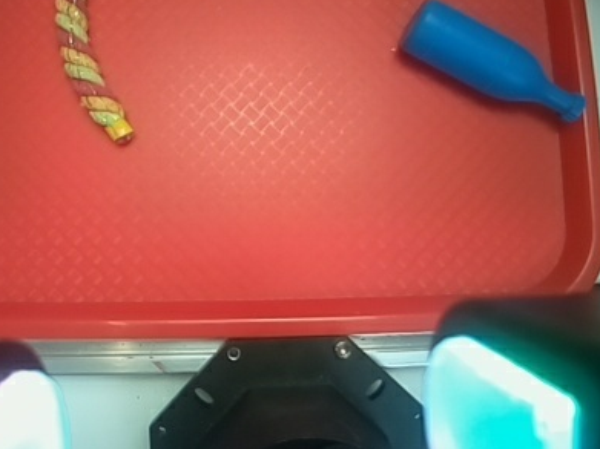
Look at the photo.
Prompt: To be horizontally centred in the wrist-camera photo, does the bottle at x=488, y=60 need to move right or left?
Response: left

Prompt: Considering the gripper fingers open to 80 mm, is the bottle at x=488, y=60 narrow enough to fit between them?
Response: yes

